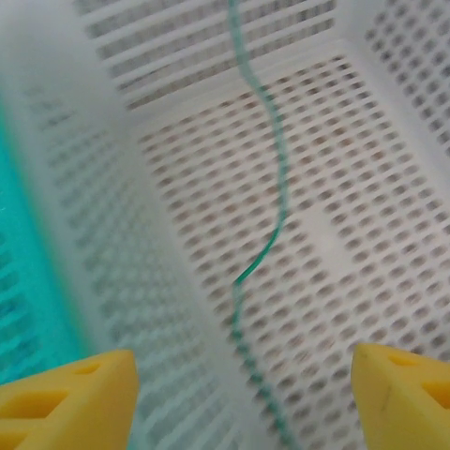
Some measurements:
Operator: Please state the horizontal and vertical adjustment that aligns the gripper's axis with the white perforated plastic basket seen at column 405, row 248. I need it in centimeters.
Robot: 10.9 to the right and 4.5 down
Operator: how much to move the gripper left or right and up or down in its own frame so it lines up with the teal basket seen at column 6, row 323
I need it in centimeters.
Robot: 14.7 to the left and 8.1 down
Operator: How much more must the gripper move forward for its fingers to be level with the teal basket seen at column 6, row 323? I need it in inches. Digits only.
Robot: 4.4
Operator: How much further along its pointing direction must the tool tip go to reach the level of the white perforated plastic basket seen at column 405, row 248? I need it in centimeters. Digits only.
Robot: 14.1
